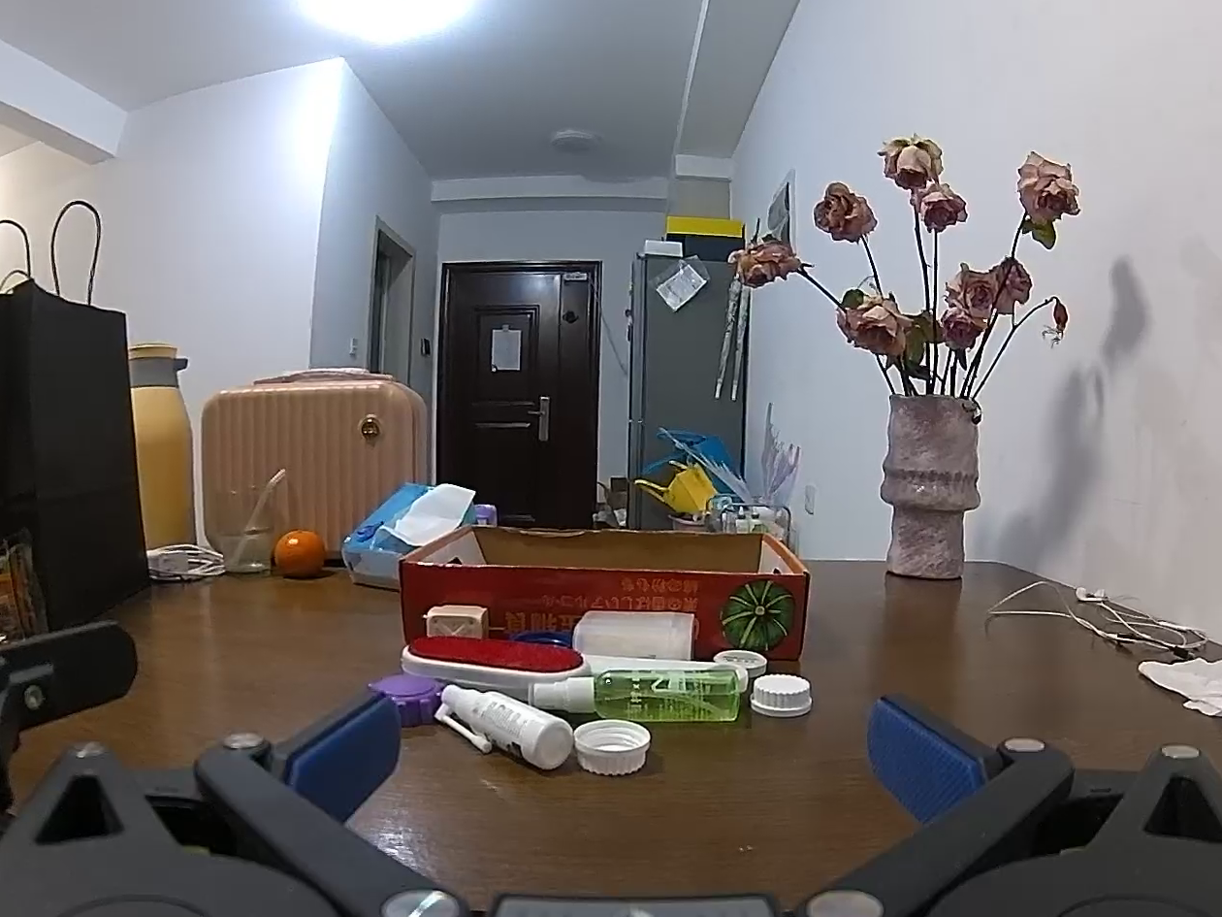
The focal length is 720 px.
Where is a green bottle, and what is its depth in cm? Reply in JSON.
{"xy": [668, 694], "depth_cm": 43.1}
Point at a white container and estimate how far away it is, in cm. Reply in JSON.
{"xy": [634, 634], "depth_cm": 51.0}
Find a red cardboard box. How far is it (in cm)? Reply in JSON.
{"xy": [605, 594], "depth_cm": 56.4}
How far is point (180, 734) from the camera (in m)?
0.364
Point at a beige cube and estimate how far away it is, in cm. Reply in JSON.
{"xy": [458, 623], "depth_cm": 53.1}
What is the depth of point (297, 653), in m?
0.538
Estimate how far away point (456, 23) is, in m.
2.553
